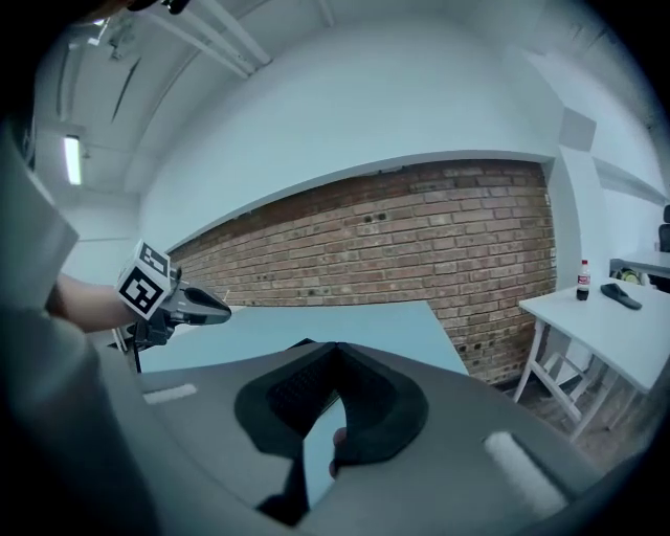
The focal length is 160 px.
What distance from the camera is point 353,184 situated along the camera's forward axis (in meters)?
0.752

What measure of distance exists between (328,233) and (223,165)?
3.012ft

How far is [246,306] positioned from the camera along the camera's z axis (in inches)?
42.73

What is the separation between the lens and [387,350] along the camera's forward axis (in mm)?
395

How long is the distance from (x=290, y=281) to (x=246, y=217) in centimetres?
55.9

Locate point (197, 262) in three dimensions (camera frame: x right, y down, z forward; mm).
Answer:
(-1386, -46, 1273)

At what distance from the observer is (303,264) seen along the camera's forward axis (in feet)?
2.922

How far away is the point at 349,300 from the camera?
2.717 feet

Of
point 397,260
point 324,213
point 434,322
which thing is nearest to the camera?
point 434,322

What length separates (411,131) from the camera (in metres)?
0.521

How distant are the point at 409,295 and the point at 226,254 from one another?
1.301 metres

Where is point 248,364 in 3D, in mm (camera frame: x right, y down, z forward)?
(-45, 50, 67)

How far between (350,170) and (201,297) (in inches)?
27.97

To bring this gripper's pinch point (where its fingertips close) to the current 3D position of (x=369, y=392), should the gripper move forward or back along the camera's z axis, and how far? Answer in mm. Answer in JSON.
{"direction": "back", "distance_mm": 35}

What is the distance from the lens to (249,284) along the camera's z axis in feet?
3.435

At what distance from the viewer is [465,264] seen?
0.629 metres

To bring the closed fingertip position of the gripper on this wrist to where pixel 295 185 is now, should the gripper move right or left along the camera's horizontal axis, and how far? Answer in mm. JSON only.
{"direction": "left", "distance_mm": 199}

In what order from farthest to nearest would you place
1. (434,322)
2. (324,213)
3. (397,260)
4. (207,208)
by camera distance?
(207,208)
(324,213)
(397,260)
(434,322)

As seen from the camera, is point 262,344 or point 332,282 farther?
point 332,282

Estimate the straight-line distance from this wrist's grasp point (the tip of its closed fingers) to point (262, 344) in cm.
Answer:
53.2

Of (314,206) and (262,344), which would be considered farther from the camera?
(314,206)

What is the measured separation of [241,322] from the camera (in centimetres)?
74.5

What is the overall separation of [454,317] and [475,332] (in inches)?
6.33

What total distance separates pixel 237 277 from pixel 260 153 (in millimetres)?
873

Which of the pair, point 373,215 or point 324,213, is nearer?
point 373,215

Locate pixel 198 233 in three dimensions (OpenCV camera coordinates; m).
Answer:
(-1.200, -0.285, 1.099)

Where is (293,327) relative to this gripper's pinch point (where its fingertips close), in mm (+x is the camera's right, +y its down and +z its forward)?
(-180, 206, 537)
